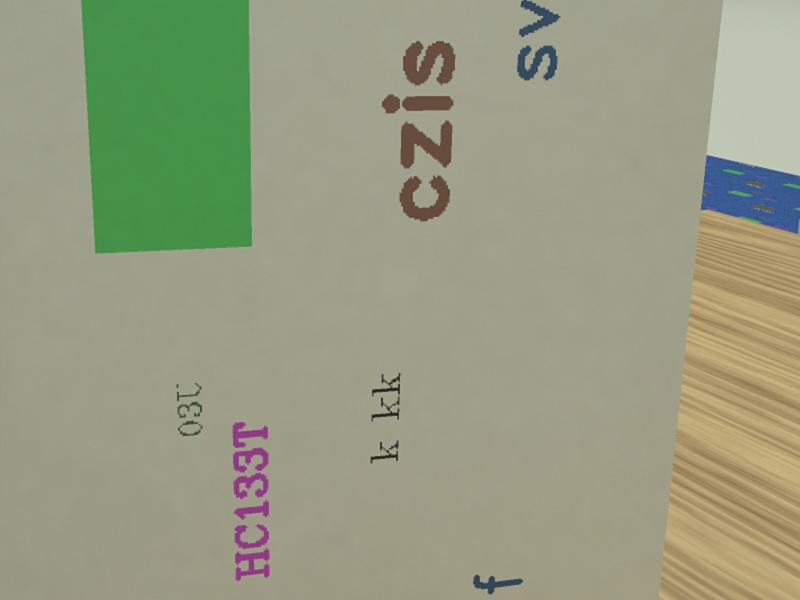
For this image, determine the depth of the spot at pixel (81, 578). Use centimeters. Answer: That's 22.7 centimeters.
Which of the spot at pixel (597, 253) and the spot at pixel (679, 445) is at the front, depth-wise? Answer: The spot at pixel (597, 253), it seems.
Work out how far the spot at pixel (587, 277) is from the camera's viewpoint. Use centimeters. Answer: It's about 23.7 centimeters away.
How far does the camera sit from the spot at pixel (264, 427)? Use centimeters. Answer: Approximately 22.8 centimeters.
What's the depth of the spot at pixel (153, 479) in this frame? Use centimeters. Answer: Estimated at 22.5 centimeters.
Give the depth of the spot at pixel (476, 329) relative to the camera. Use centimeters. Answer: Looks like 23.4 centimeters.
